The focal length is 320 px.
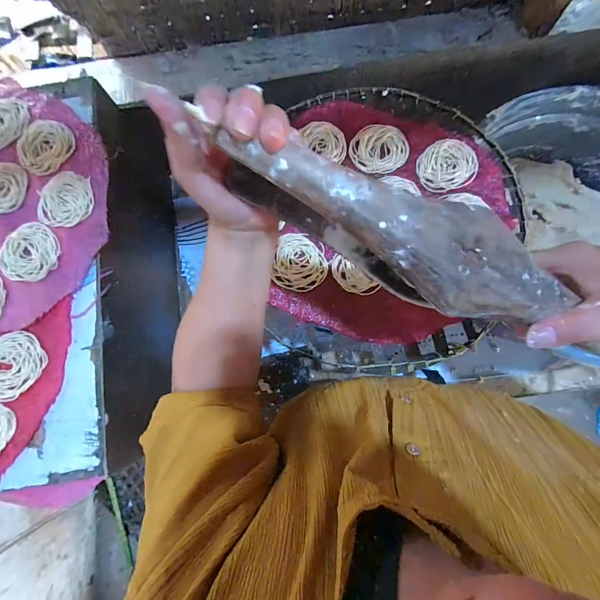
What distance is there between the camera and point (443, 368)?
0.579 metres

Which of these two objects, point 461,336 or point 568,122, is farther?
point 568,122

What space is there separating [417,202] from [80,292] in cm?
39.4

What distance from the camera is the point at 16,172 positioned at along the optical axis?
0.410 meters

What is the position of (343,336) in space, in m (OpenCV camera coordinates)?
(0.054, 0.045, 0.395)

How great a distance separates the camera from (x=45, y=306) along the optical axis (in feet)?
1.235

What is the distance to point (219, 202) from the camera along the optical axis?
230 millimetres

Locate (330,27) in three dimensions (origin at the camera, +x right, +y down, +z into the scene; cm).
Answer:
(5.9, -52.3, 61.0)

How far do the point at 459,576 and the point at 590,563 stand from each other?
0.235 ft

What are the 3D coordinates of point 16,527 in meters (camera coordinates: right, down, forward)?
(-0.828, 0.663, 0.928)

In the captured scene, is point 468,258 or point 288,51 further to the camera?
point 288,51

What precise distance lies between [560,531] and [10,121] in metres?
0.701

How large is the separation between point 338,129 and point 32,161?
40.5cm

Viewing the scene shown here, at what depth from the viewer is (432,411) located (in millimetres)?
302

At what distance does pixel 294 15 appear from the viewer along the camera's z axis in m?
0.584

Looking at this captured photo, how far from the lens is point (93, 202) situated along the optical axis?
0.404 metres

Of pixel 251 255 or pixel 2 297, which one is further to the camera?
pixel 2 297

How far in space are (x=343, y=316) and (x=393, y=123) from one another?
0.913 ft

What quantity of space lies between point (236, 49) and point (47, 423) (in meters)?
0.695

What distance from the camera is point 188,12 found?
0.566 metres

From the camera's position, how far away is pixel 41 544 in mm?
1012

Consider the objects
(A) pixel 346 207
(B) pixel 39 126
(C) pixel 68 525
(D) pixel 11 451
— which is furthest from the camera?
(C) pixel 68 525

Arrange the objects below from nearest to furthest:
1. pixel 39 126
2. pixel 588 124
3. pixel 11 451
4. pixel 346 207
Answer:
1. pixel 346 207
2. pixel 11 451
3. pixel 39 126
4. pixel 588 124
